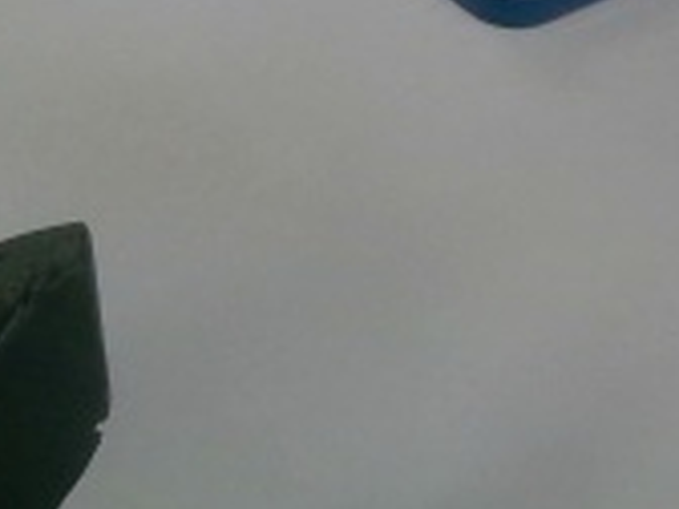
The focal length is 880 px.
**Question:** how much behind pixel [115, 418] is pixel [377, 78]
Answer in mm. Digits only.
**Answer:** 72

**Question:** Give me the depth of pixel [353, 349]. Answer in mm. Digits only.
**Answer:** 180

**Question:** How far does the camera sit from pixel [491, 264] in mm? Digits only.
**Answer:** 195

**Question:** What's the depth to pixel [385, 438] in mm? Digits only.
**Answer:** 166

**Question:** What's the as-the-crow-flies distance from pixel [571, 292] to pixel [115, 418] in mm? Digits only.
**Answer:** 97

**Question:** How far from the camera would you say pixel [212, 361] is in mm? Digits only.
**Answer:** 179

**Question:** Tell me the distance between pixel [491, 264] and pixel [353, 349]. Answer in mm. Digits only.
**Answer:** 38

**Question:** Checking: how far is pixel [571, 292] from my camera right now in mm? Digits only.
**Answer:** 189

